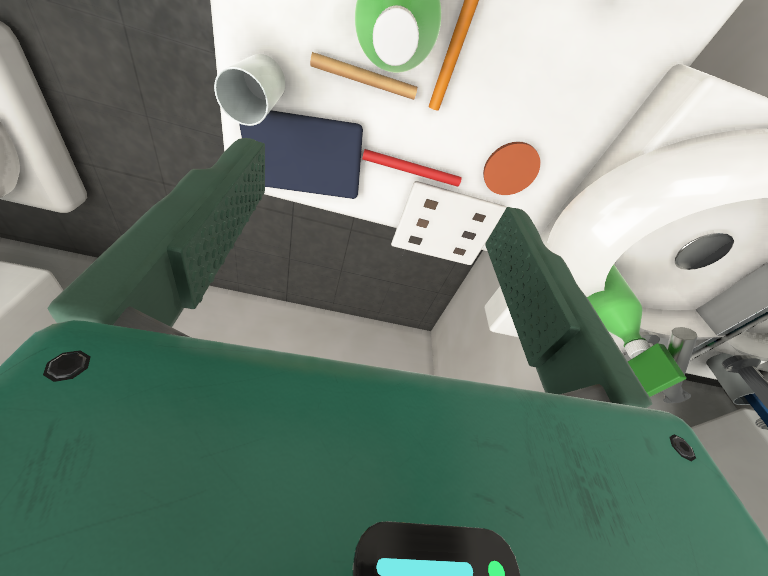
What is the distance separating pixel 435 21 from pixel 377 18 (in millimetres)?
74

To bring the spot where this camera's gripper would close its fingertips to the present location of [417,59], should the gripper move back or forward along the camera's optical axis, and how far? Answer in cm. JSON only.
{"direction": "forward", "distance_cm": 14.0}

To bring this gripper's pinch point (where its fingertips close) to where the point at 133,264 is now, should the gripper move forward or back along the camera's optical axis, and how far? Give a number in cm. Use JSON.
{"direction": "back", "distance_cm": 7.4}

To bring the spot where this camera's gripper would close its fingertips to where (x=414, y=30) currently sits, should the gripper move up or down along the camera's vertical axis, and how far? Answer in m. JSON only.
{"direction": "up", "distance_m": 0.135}

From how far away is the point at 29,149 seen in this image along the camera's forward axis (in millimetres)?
1232

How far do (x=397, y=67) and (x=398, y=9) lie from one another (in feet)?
0.258

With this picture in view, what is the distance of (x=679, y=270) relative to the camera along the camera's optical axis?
1.781 feet

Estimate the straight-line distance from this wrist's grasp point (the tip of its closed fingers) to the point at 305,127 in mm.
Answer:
386

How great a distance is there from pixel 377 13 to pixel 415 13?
1.13 inches

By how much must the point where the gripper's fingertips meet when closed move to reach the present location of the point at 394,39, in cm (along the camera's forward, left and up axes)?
(7.8, -0.6, 13.2)

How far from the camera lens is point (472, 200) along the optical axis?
53.6 cm

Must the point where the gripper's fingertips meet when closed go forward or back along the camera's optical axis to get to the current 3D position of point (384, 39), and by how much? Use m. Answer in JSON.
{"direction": "forward", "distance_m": 0.078}

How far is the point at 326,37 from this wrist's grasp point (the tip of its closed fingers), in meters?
0.380

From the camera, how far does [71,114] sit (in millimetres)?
1293

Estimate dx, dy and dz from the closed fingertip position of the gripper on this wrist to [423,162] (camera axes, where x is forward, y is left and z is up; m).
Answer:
(0.363, -0.061, 0.160)

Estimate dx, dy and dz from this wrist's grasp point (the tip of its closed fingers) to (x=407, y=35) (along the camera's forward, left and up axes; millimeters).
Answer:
(76, -15, 133)

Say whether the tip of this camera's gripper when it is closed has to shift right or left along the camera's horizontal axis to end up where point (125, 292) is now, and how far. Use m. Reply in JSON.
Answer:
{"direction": "left", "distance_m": 0.052}

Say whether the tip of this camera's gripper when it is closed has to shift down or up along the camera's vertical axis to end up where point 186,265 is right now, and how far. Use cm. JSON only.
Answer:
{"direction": "down", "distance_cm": 3.4}

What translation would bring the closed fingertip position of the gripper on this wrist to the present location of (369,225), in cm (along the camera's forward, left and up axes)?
(147.3, 7.5, 27.8)

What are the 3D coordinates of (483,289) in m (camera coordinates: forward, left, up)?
(1.591, -0.498, -0.007)
